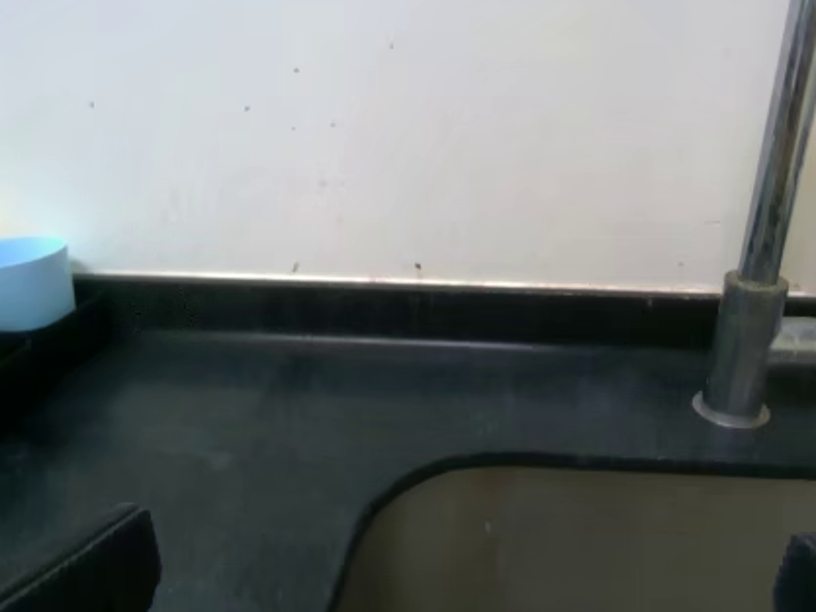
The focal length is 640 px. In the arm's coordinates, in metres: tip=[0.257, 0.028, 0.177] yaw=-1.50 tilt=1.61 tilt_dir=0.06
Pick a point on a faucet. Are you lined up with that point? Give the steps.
Faucet: pixel (764, 341)
Where the gripper would land if lowered vertically: below the image
Gap right in the image ≈ 0.173 m
Gap up in the image ≈ 0.278 m
Image right, in the arm's axes = (cos(yaw), sin(yaw)) = (cos(-1.50), sin(-1.50)) = (0.071, -0.997)
Image up, in the arm's axes = (-sin(yaw), cos(yaw)) = (0.997, 0.071)
Move = gap right × image right + gap up × image up = 0.173 × (0.071, -0.997) + 0.278 × (0.997, 0.071) = (0.289, -0.153) m
Target = tip + move = (0.257, 0.028) + (0.289, -0.153) = (0.546, -0.125) m
Length of the move = √(0.289² + (-0.153)²) = 0.327 m
Lined up (within 0.02 m)? 0.327 ≥ 0.02, so no
